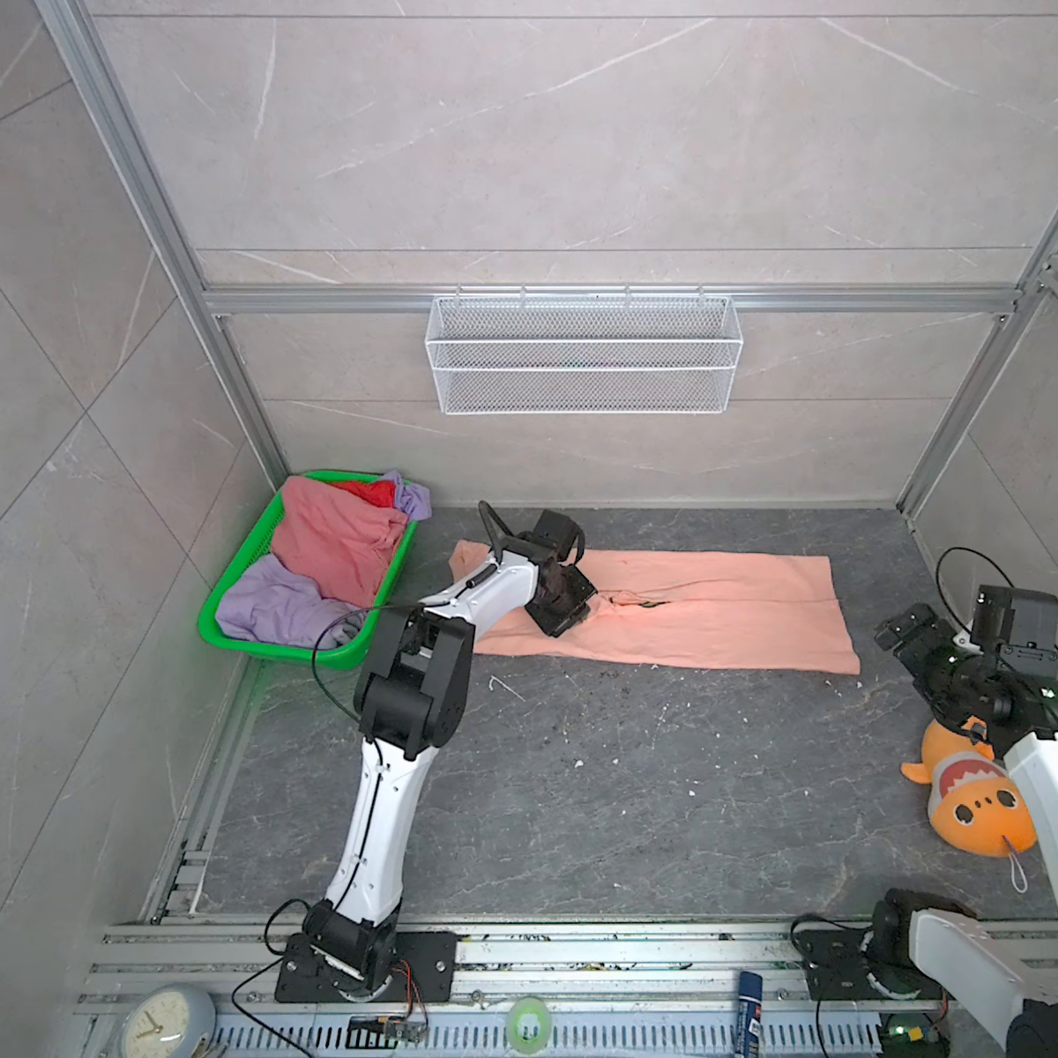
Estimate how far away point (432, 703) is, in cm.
60.5
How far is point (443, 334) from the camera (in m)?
0.94
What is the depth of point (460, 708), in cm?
64.2
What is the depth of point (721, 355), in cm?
90.8
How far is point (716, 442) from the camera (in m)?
1.15
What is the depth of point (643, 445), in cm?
116.6
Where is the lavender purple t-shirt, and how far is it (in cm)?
(274, 603), 100.3 cm
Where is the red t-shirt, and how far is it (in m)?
(378, 493), 1.082 m
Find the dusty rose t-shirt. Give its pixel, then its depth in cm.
(347, 540), 106.0 cm
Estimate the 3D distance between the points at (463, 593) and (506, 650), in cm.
36.9
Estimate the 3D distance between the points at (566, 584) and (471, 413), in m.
0.29
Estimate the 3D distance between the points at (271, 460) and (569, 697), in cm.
67.6
